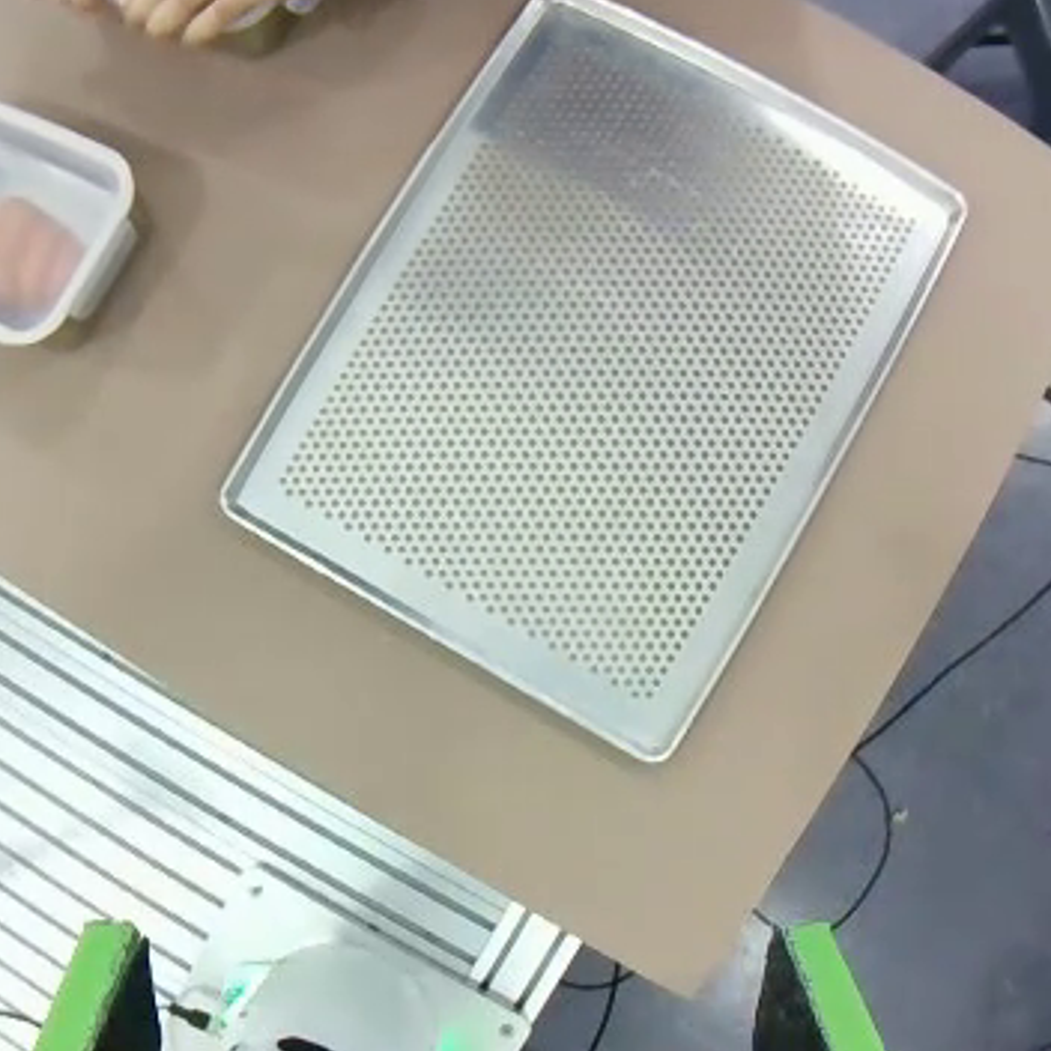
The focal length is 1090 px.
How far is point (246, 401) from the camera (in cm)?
64.4
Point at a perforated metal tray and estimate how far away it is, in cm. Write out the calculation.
Position in the image: (562, 419)
Endpoints: (380, 230), (823, 489)
Size in the image = √((823 - 380)² + (489 - 230)²) = 513 px
Actual size ≈ 30.8 cm
Depth = focal length · actual size / size in the image = 1090 · 30.8 / 513 = 65.4 cm
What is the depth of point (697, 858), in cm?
62.5
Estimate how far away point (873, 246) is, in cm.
60.8
